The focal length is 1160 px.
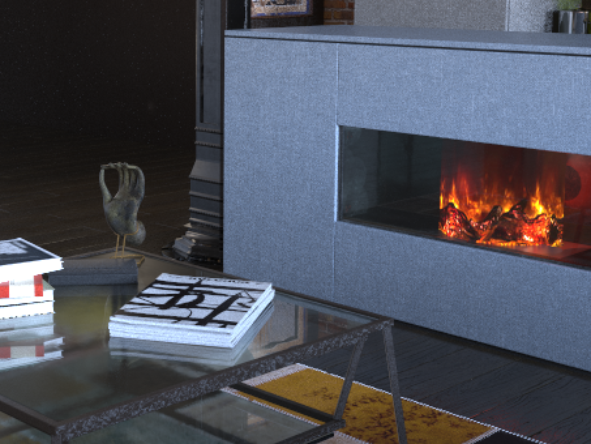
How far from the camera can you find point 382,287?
11.5ft

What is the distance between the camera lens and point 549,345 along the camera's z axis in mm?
3165

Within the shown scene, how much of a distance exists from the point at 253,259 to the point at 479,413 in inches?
48.0

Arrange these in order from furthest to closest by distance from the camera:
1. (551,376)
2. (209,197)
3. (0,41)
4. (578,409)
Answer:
(0,41) → (209,197) → (551,376) → (578,409)

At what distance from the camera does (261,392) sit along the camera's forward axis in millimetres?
2278

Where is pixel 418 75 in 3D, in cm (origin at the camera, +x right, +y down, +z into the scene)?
(34, -42, 331)

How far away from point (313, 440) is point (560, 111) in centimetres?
131

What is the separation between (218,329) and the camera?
195 cm

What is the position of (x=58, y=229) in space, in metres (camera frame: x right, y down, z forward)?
(-0.96, 0.03, 4.64)

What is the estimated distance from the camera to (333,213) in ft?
11.8

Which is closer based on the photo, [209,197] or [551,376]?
[551,376]

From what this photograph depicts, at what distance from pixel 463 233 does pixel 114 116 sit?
4.26 m

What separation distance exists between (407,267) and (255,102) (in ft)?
2.47

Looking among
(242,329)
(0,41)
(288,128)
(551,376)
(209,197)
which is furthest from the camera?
(0,41)

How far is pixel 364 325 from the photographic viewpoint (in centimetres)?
208

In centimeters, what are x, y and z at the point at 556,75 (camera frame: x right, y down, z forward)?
(66, -38, 303)

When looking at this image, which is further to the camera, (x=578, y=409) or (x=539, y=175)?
(x=539, y=175)

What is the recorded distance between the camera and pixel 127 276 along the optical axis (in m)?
2.31

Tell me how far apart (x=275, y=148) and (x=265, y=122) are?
0.30 feet

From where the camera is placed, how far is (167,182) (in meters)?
5.73

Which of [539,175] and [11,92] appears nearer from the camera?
[539,175]

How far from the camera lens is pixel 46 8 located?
7515mm

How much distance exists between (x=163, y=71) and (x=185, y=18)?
0.37m
